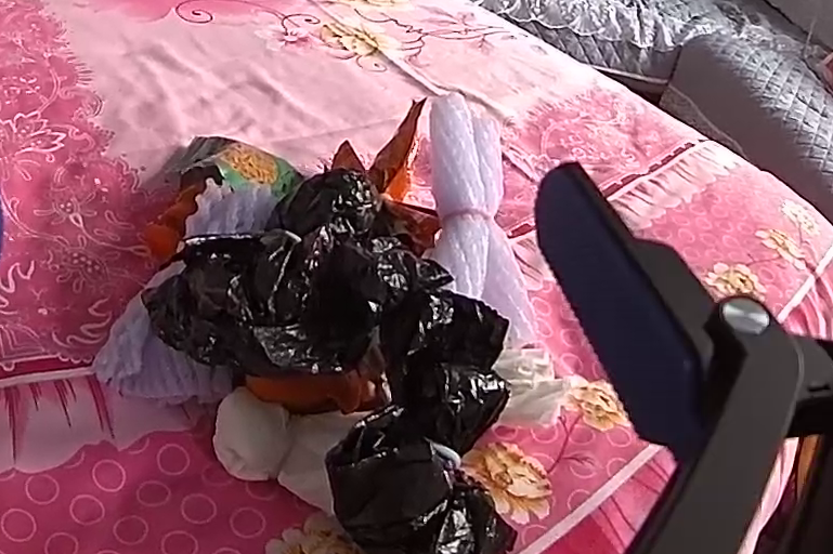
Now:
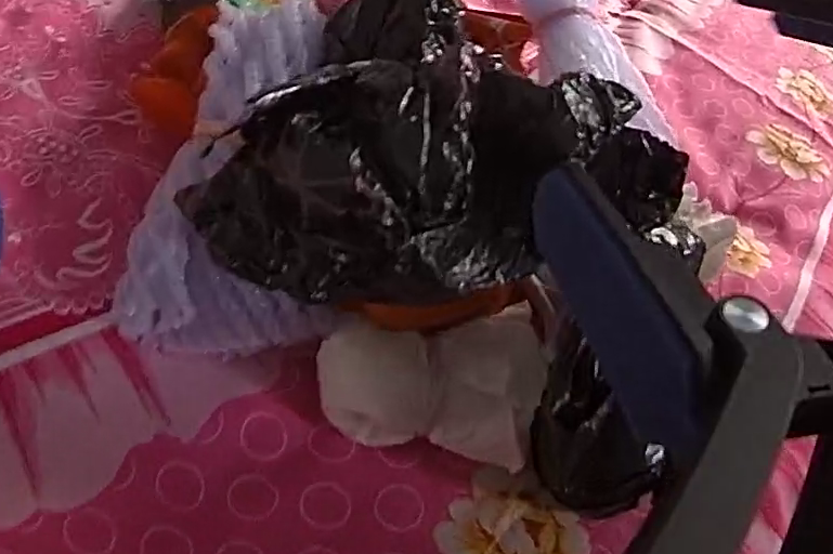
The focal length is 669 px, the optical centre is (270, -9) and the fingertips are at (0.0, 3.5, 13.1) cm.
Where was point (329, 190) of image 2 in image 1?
[214, 295]
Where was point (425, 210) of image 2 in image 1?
[271, 317]
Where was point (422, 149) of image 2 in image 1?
[276, 281]
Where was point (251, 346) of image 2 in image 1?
[175, 397]
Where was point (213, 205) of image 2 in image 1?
[157, 299]
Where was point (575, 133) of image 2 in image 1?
[379, 288]
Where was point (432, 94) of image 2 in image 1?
[294, 252]
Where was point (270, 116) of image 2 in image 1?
[200, 251]
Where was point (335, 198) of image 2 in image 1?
[216, 300]
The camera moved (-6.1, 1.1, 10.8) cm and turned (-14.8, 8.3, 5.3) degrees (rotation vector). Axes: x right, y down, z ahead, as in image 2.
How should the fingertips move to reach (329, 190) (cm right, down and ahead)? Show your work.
Match in image 1: (214, 295)
Lens distortion: noticeable, but triangulation still works here
With the camera's turn undone = (214, 295) rotated by (14.8, -8.3, -5.3) degrees = (142, 116)
Shift in x = 142 - 329 = -187 px
Pixels from centre = 142 - 270 = -128 px
Depth = (focal length * move right - pixels from centre * move ahead) / shift = (669 * (-6.1) - (-128) * 10.8) / (-187) = (-4080.9 - (-1382.4)) / (-187) = -2698.5 / (-187) = 14.4 cm
Right of the camera ≈ 1.3 cm
Down from the camera ≈ 4.5 cm
From the fingertips = (right, down, depth) - fingertips = (1.3, 4.5, 14.4) - (0.0, 3.5, 13.1) = (1.3, 1.0, 1.3) cm
Would closing now pinch that exact spot? maybe
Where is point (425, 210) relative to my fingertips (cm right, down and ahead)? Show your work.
Match in image 1: (271, 317)
Lens distortion: noticeable, but triangulation still works here
With the camera's turn undone = (271, 317) rotated by (14.8, -8.3, -5.3) degrees = (197, 128)
Shift in x = 197 - 425 = -228 px
Pixels from centre = 197 - 270 = -73 px
Depth = (focal length * move right - pixels from centre * move ahead) / shift = (669 * (-6.1) - (-73) * 10.8) / (-228) = (-4080.9 - (-788.4)) / (-228) = -3292.5 / (-228) = 14.4 cm
Right of the camera ≈ 3.5 cm
Down from the camera ≈ 5.0 cm
From the fingertips = (right, down, depth) - fingertips = (3.5, 5.0, 14.4) - (0.0, 3.5, 13.1) = (3.5, 1.5, 1.3) cm
Would closing now pinch that exact spot? maybe
